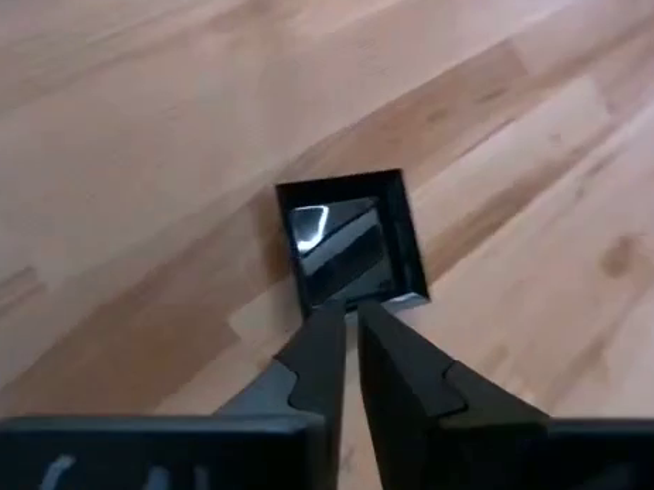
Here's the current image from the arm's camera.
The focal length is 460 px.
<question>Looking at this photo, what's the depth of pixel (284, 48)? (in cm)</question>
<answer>21 centimeters.</answer>
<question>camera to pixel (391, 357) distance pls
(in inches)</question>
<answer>3 inches.</answer>
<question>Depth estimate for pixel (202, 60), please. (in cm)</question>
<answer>19 centimeters.</answer>
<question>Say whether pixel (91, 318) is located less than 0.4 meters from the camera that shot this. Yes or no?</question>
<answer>Yes.</answer>
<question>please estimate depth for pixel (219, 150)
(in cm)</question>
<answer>19 centimeters.</answer>
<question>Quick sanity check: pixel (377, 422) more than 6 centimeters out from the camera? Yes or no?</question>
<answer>Yes.</answer>
